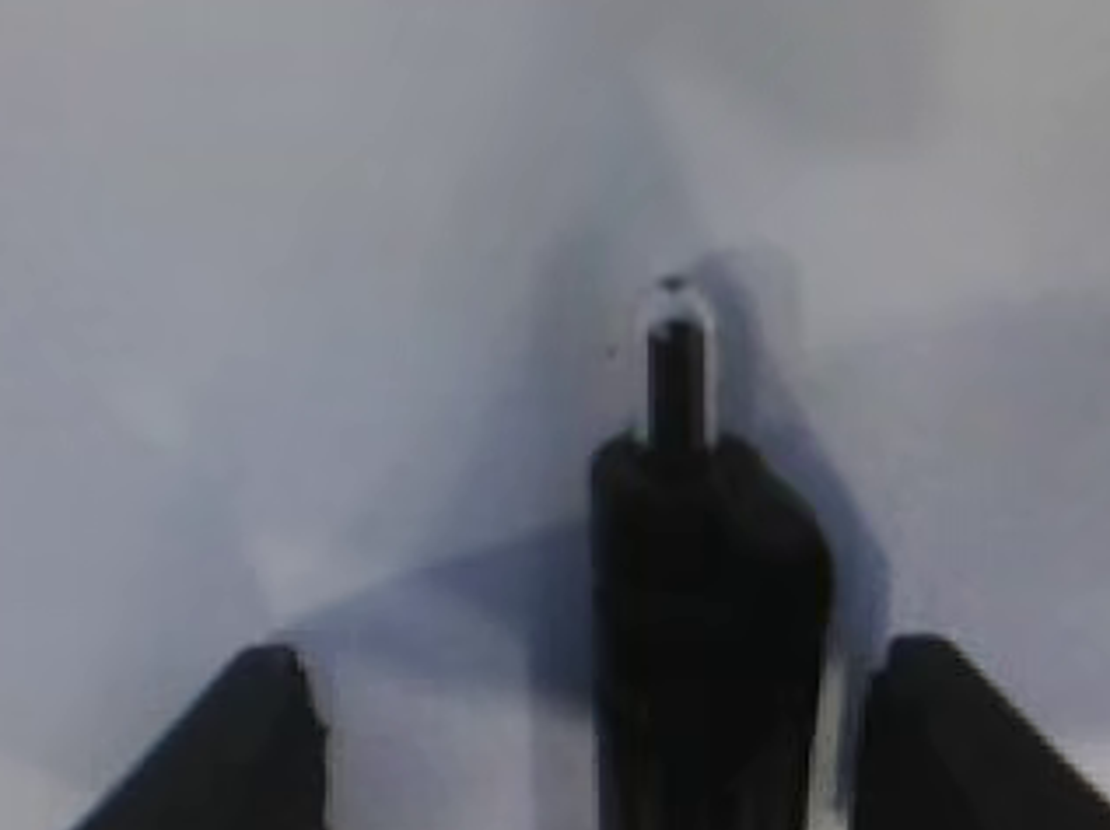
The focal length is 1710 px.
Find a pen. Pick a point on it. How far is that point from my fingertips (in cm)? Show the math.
Where the fingertips would meet: pixel (582, 693), depth ≈ 12.1 cm
Pen: pixel (712, 565), depth ≈ 11.0 cm
Forward = object depth - fingertip depth = 11.0 - 12.1 = -1.1 cm
Right of the fingertips ≈ 0.8 cm
Down from the fingertips ≈ -1.1 cm
Total distance = sqrt(forward^2 + right^2 + down^2) = sqrt((-1.1)^2 + 0.8^2 + (-1.1)^2) = 1.7 cm
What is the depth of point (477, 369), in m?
0.114
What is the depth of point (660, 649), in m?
0.111
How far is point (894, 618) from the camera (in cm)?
12.1
